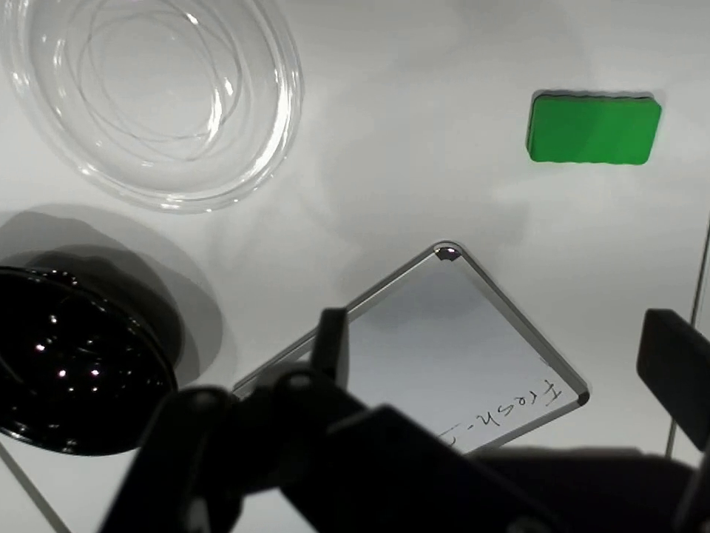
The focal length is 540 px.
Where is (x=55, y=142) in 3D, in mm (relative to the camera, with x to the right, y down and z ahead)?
(-288, -119, 546)

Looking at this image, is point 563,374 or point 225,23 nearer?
point 225,23

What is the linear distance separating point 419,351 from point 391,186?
21.8cm

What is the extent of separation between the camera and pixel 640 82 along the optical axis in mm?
459

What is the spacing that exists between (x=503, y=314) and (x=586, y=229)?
0.437ft

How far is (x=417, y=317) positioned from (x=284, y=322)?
0.16 meters

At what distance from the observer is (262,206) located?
56.5 cm

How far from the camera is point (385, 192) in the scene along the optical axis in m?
0.54

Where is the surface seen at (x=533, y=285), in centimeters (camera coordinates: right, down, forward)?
(19.7, 2.1, 58.5)

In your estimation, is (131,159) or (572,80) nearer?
(572,80)

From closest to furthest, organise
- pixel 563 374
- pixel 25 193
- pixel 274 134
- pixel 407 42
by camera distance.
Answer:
pixel 407 42 → pixel 274 134 → pixel 25 193 → pixel 563 374

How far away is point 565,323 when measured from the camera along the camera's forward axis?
60.9 centimetres

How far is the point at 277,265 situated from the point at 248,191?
0.302 feet

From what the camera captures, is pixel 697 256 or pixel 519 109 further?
pixel 697 256

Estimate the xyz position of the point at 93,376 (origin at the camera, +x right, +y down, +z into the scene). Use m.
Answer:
(-0.302, 0.128, 0.653)

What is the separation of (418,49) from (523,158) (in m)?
0.14

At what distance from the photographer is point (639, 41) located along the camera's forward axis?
0.44 meters

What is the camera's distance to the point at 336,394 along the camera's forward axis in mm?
113

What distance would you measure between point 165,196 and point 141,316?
0.13m

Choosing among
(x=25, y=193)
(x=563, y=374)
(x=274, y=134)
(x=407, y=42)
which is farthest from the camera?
(x=563, y=374)

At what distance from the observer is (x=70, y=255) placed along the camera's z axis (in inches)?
24.42

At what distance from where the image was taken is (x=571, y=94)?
0.47 metres

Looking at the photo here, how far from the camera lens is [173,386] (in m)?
0.61
